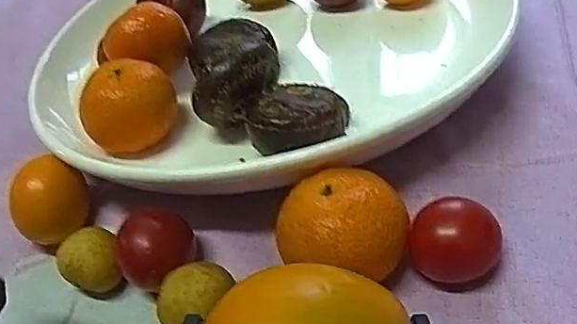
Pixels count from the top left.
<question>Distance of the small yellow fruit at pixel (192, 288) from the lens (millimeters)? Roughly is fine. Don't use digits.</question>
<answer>one hundred eighty-two millimetres</answer>
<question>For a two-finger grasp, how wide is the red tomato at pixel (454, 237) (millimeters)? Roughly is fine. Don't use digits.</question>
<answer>thirty millimetres</answer>
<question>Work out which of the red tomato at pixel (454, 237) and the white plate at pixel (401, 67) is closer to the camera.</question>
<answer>the red tomato</answer>
